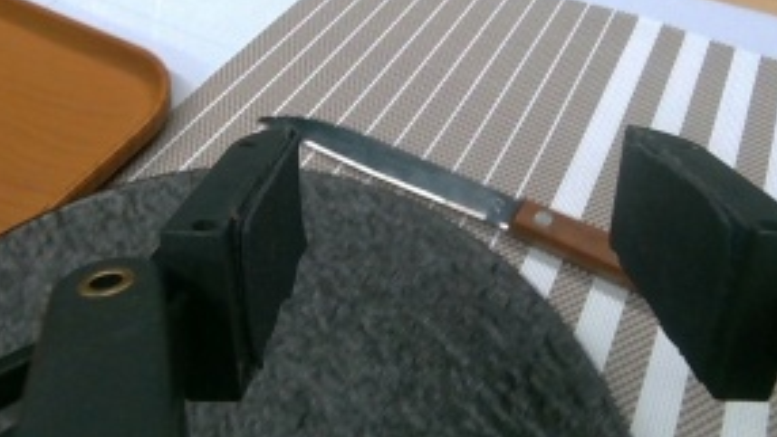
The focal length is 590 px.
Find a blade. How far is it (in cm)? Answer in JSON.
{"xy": [354, 150], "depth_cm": 22.7}
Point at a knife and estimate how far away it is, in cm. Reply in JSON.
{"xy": [550, 232], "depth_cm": 19.6}
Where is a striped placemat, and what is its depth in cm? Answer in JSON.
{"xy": [495, 74], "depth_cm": 25.8}
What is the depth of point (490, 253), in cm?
17.3
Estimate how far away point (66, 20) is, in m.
0.254
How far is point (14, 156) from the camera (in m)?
0.219
